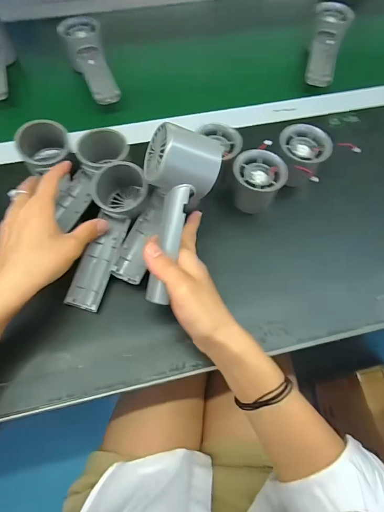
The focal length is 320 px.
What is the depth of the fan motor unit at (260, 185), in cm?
37.6
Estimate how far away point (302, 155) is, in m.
0.371
